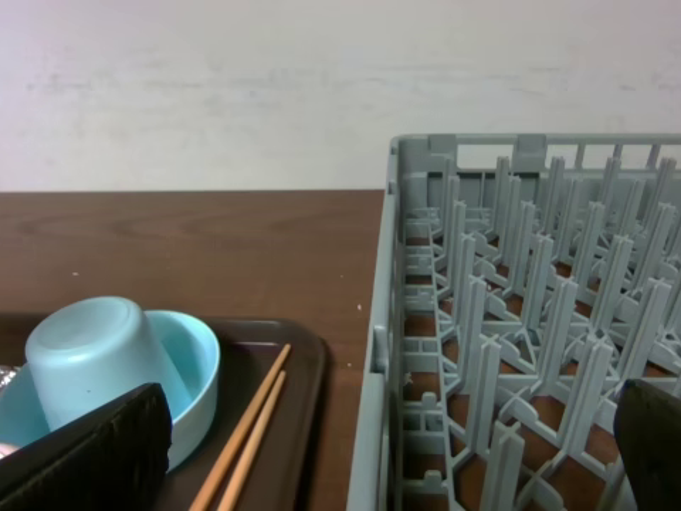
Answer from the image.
If a marble started at the light-blue cup near [107, 348] and rolled straight toward the right edge of the photo, would it cross the photo's centre line? Answer in JSON. Answer: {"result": "yes"}
Fill the blank with right or left so the sentence is correct for the camera view: 'The gripper is not to the ___ of the light-blue cup near [107, 348].'
Answer in JSON. Answer: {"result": "left"}
